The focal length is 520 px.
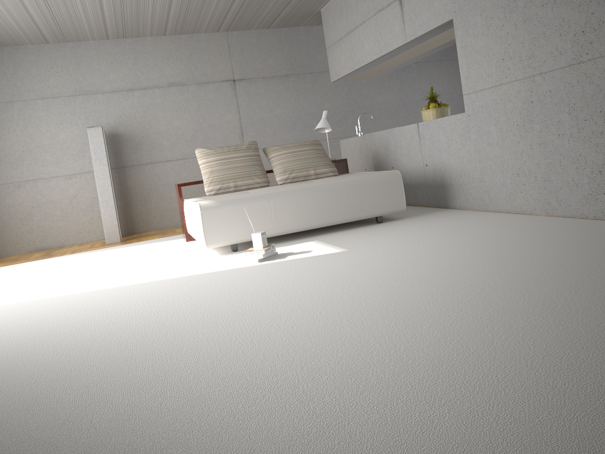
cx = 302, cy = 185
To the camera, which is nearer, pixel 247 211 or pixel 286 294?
pixel 286 294

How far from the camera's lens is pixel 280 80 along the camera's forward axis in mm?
9216

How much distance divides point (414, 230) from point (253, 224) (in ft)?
4.93

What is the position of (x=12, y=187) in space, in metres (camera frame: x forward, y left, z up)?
(7.93, 4.41, -0.03)

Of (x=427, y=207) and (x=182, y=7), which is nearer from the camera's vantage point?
(x=427, y=207)

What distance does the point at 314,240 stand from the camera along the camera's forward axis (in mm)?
5006

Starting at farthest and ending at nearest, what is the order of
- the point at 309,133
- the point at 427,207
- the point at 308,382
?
the point at 309,133, the point at 427,207, the point at 308,382

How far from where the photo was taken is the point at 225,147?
647 cm

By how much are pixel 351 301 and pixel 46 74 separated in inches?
283

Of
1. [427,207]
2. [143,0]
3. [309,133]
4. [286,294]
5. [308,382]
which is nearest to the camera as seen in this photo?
[308,382]

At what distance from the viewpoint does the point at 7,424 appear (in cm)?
185

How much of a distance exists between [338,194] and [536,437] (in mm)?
4000

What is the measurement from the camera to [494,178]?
16.5 feet

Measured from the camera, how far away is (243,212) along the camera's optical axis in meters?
4.97

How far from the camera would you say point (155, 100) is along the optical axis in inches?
337

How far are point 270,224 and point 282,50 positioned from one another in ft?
16.4

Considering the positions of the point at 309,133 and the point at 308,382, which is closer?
the point at 308,382

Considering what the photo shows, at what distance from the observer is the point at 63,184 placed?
8.15 m

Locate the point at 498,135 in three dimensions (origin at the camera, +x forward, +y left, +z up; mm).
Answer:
(4885, -1832, 463)

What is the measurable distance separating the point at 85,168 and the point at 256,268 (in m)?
5.27

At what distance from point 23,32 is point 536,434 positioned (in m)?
8.08

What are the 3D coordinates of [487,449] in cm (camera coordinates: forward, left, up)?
(128, -45, -65)

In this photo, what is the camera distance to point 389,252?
388 cm
